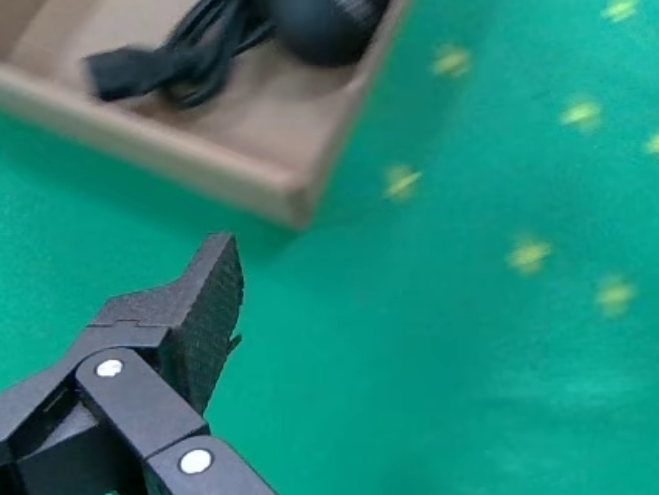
Tell me the distance between the camera and the box located at (146, 137). Answer in centimetres. Leave out the unit.
28.6
